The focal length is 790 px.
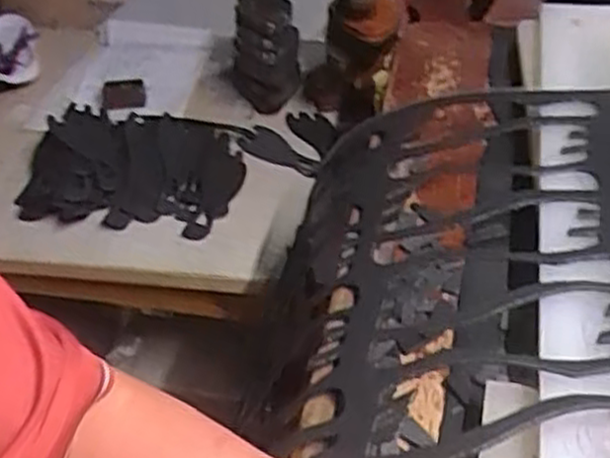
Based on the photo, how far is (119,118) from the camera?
122.6 centimetres

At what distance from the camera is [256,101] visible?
127.5cm

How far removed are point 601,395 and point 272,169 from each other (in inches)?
28.18

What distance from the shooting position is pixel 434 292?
648 mm

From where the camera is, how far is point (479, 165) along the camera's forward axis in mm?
745

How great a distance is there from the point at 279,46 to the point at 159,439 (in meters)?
0.849

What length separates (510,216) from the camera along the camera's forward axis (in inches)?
26.02

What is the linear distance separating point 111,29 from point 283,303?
0.795 m

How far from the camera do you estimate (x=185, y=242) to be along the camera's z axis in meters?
1.015

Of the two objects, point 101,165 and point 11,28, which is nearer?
point 101,165

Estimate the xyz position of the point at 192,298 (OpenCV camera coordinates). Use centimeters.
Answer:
(-14.7, 9.0, 103.4)

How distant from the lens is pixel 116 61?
4.830 feet

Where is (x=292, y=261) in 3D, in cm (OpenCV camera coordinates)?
(-1.4, 3.6, 86.6)

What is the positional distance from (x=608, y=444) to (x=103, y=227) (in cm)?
75.5

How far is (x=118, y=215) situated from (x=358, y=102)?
16.57 inches

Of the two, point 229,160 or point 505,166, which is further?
point 229,160

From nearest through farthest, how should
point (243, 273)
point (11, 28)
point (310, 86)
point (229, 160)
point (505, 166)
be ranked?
1. point (505, 166)
2. point (243, 273)
3. point (229, 160)
4. point (310, 86)
5. point (11, 28)

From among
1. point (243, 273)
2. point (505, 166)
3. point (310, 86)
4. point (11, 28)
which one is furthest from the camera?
point (11, 28)

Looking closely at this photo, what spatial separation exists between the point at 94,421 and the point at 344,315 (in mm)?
252

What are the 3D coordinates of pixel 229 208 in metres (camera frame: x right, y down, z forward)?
(-0.101, -0.028, 1.068)

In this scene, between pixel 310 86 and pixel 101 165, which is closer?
pixel 101 165

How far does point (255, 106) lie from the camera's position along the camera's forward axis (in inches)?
50.35

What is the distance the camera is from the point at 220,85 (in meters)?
1.361
